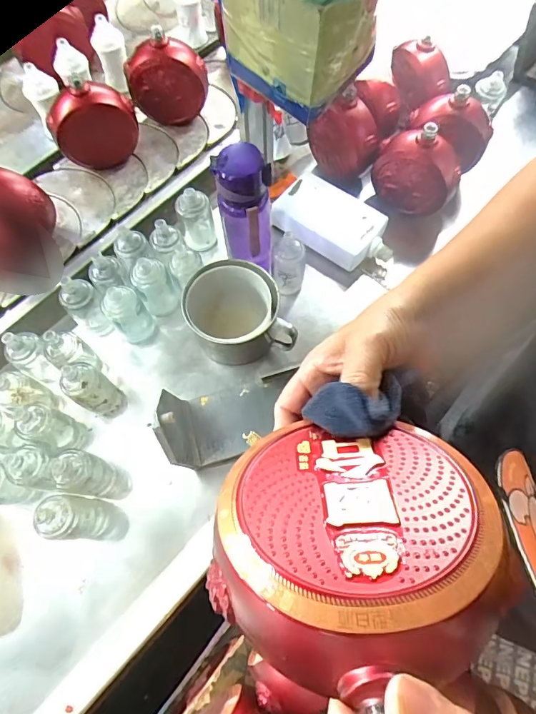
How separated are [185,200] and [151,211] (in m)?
0.104

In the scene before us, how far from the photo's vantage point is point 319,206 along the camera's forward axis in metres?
0.733

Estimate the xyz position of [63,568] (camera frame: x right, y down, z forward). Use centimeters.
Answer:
(-28.4, 29.4, 60.6)

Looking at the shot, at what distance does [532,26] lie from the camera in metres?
0.800

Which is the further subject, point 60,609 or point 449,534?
point 60,609

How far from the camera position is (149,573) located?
2.009 ft

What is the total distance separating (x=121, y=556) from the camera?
0.618 m

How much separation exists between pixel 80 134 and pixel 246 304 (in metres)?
0.405

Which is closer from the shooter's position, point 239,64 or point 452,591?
point 452,591

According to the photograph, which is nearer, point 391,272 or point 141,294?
point 141,294

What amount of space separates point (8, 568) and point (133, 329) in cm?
38.2

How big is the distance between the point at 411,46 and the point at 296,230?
1.244 ft

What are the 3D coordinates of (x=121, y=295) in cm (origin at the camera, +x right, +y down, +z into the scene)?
(-21.0, -8.8, 62.7)

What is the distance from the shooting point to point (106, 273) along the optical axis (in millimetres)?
653

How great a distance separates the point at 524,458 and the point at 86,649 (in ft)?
1.916

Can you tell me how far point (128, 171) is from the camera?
81.2 cm

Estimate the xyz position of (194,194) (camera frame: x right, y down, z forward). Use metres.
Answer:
(-0.117, -0.257, 0.690)

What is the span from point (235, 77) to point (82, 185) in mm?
377

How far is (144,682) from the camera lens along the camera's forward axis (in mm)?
1140

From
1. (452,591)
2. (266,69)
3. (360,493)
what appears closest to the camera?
(452,591)

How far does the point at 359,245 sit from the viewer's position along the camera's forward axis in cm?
71.2

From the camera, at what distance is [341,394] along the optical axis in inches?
9.78

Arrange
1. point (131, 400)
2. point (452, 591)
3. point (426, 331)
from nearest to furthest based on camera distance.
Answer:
point (452, 591) < point (426, 331) < point (131, 400)
